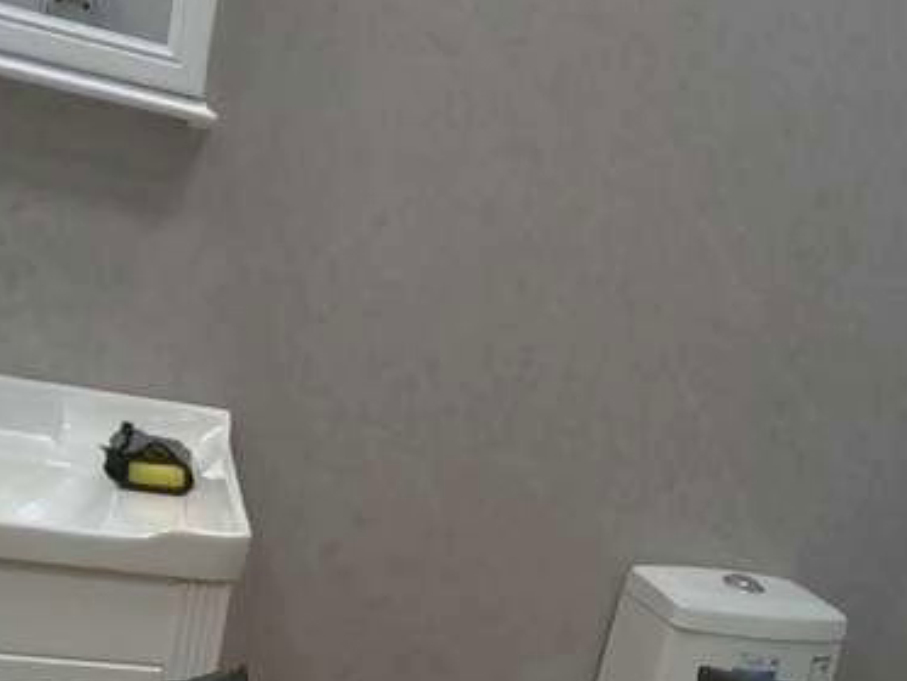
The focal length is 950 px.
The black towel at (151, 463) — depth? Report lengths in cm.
I'd estimate 111.2 cm.

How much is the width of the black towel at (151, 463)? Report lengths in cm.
Close to 7.3 cm.

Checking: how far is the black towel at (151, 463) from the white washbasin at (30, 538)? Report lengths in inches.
They're about 11.2 in apart.

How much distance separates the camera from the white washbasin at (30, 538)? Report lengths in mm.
Maybe 837 mm.

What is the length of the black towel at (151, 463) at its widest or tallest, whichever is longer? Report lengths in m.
Estimated 0.116 m.

